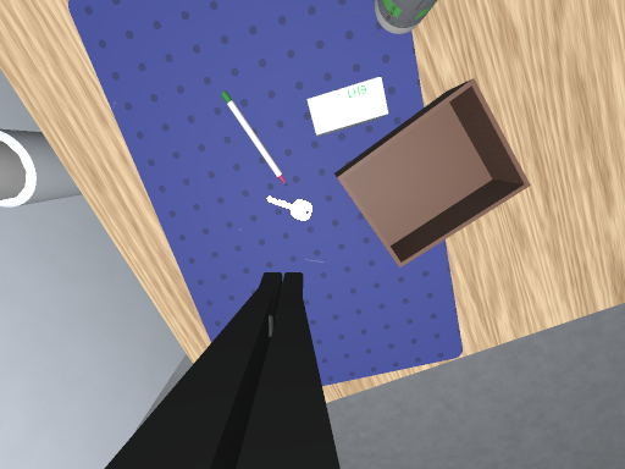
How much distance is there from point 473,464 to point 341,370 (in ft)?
5.32

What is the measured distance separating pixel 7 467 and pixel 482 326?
692 millimetres

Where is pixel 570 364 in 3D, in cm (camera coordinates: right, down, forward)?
(115.6, 58.2, 129.8)

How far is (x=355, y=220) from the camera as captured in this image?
14.29 inches

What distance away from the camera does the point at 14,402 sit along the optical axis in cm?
44.0

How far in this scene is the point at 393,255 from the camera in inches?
12.32

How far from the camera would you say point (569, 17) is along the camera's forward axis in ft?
0.99

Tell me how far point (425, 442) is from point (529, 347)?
68.4 centimetres

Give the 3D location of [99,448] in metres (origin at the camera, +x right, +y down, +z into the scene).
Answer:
(-0.385, 0.387, 0.524)

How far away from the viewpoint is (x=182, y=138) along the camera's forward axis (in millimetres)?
340

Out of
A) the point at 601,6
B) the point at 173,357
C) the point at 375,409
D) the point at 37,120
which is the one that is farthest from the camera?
the point at 375,409

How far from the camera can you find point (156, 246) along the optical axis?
37.9 centimetres

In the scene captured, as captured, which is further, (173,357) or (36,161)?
(173,357)

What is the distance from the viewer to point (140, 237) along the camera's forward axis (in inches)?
14.80

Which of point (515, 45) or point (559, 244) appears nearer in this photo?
point (515, 45)

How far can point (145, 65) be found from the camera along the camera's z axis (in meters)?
0.32

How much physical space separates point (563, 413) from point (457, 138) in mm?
1745
